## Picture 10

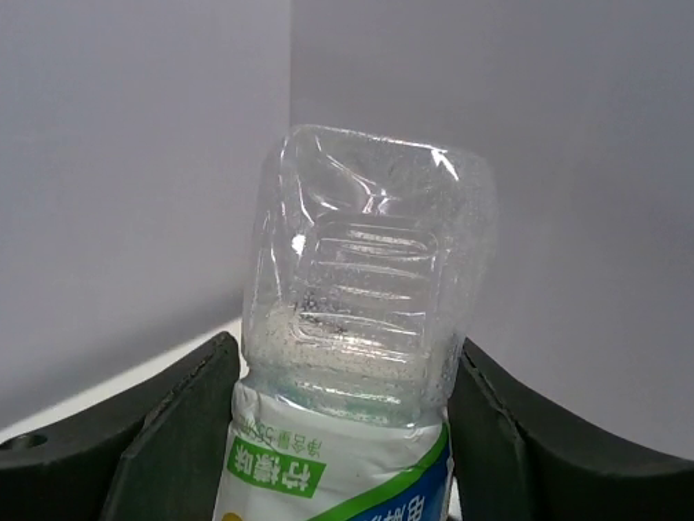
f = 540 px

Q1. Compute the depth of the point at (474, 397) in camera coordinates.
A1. Approximately 10.2 cm

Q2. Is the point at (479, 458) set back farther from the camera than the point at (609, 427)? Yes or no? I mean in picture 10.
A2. No

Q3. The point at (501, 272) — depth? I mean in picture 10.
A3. Approximately 55.3 cm

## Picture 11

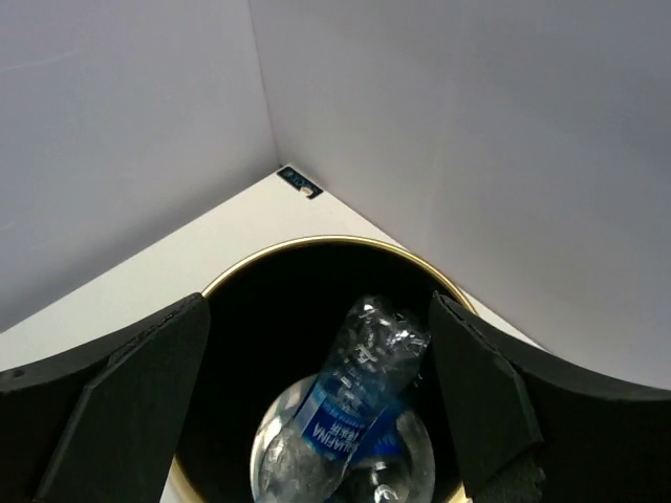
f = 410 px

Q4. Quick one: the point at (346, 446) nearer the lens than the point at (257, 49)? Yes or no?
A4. Yes

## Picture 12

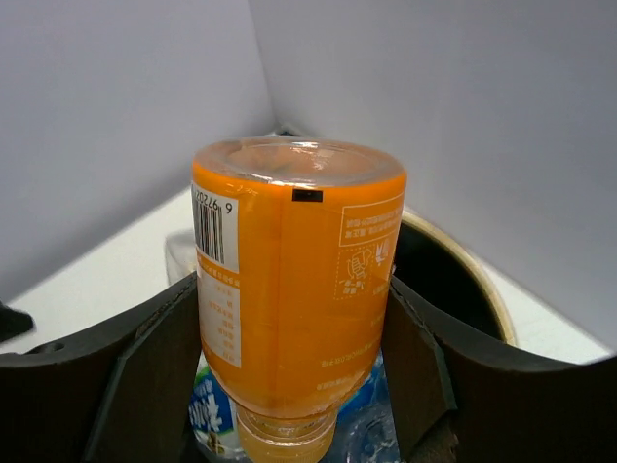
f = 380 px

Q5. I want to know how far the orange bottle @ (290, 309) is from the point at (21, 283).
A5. Approximately 72.9 cm

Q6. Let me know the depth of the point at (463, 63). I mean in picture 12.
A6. Approximately 40.3 cm

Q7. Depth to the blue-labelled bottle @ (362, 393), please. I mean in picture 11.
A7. Approximately 35.9 cm

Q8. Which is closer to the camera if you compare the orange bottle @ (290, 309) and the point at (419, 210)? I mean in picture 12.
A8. The orange bottle @ (290, 309)

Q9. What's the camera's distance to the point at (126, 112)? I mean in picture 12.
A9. Approximately 60.1 cm

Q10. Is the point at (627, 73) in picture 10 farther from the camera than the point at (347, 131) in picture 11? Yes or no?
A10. No

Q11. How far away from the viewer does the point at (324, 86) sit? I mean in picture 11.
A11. Approximately 61.8 cm

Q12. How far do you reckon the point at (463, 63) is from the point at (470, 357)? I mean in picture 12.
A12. Approximately 41.3 cm

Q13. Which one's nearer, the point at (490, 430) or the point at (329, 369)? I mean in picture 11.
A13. The point at (490, 430)

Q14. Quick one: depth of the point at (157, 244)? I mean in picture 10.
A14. Approximately 68.5 cm

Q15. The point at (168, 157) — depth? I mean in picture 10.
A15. Approximately 63.9 cm

